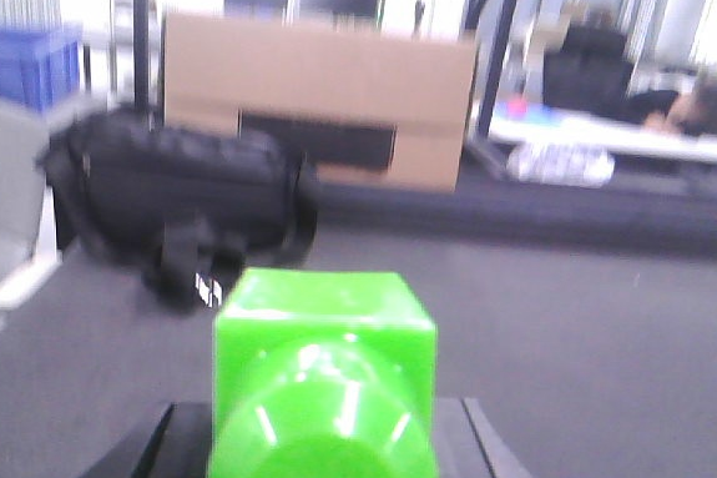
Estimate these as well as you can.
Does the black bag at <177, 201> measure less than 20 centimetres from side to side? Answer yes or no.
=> No.
